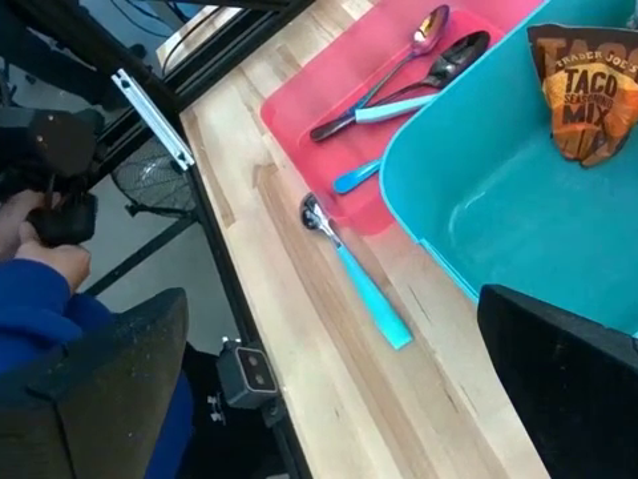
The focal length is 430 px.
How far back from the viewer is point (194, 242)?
1714mm

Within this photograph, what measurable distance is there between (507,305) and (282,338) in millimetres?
345

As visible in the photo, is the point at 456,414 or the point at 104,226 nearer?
the point at 456,414

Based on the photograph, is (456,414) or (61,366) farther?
(456,414)

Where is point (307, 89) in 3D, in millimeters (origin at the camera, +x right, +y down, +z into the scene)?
(-13, -166, 478)

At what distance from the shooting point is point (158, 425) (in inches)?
3.54

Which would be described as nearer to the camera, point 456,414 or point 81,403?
point 81,403

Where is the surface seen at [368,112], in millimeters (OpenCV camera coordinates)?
(52, -133, 456)

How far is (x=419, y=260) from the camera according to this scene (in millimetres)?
391

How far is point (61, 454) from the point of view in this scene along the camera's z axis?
0.059 m

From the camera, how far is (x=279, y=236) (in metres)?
0.471

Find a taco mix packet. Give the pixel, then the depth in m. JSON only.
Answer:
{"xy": [590, 93], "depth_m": 0.308}

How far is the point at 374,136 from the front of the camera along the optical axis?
464 millimetres

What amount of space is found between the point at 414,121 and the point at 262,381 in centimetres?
25.3

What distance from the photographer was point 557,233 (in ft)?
1.135

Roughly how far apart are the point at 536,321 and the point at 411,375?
289 millimetres

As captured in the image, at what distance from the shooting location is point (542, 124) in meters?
0.370

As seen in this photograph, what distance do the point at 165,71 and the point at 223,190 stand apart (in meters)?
0.301
